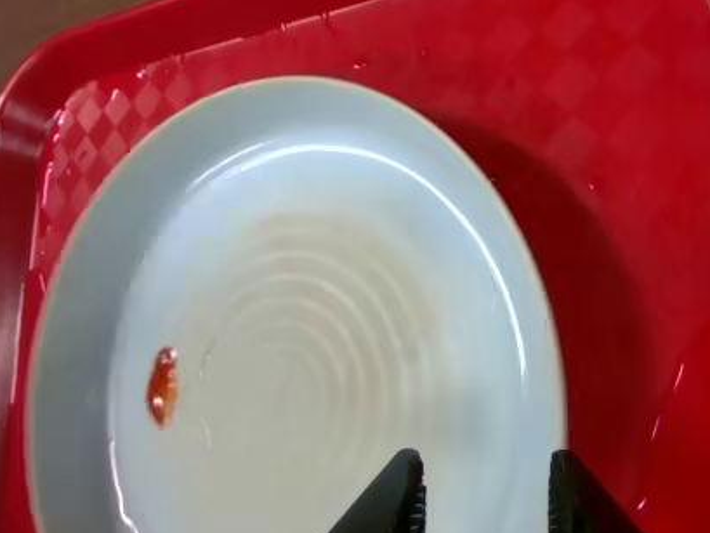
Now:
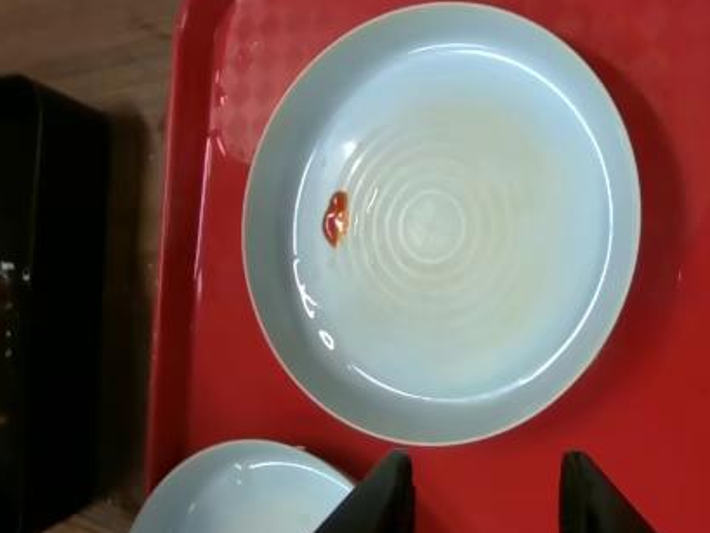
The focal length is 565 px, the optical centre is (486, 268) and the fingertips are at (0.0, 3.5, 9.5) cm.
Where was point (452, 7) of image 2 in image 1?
[285, 85]
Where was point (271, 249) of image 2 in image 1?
[78, 435]
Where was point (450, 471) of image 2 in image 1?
out of view
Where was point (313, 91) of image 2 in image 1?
[123, 210]
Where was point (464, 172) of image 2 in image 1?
[323, 312]
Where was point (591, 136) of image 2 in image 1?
[485, 252]
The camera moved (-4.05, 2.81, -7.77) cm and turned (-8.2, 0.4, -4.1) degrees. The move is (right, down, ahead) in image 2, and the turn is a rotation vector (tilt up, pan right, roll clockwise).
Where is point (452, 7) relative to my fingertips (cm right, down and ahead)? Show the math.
In image 1: (285, 85)
Lens distortion: small
With the camera's turn undone = (285, 85) rotated by (8.2, -0.4, 4.1) degrees = (285, -25)
Parallax in x = 285 − 452 = -167 px
Pixels from centre = 285 − 486 = -201 px
Depth = (focal length × move right − pixels from centre × move ahead) ÷ parallax = (565 × (-4.05) − (-201) × (-7.77)) ÷ (-167) = (-2288.25 − 1561.77) ÷ (-167) = -3850.02 ÷ (-167) = 23.1 cm
Right of the camera = (x − centre x) × depth ÷ focal length = (452 − 486) × 23.1 ÷ 565 = -1.4 cm
Down from the camera = (y − centre y) × depth ÷ focal length = (7 − 268) × 23.1 ÷ 565 = -10.7 cm
From the fingertips = (right, down, depth) − fingertips = (-1.4, -10.7, 23.1) − (0.0, 3.5, 9.5) = (-1.4, -14.2, 13.6) cm
Would the fingertips close on that exact spot? no
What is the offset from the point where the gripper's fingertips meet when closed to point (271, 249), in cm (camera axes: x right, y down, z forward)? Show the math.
In image 1: (78, 435)
Lens distortion: small
With the camera's turn undone = (78, 435) rotated by (8.2, -0.4, 4.1) degrees = (76, 322)
Parallax in x = 76 − 271 = -195 px
Pixels from centre = 76 − 486 = -410 px
Depth = (focal length × move right − pixels from centre × move ahead) ÷ parallax = (565 × (-4.05) − (-410) × (-7.77)) ÷ (-195) = (-2288.25 − 3185.7) ÷ (-195) = -5473.95 ÷ (-195) = 28.1 cm
Right of the camera = (x − centre x) × depth ÷ focal length = (271 − 486) × 28.1 ÷ 565 = -10.7 cm
Down from the camera = (y − centre y) × depth ÷ focal length = (249 − 268) × 28.1 ÷ 565 = -0.9 cm
From the fingertips = (right, down, depth) − fingertips = (-10.7, -0.9, 28.1) − (0.0, 3.5, 9.5) = (-10.7, -4.4, 18.6) cm
Would the fingertips close on that exact spot? no
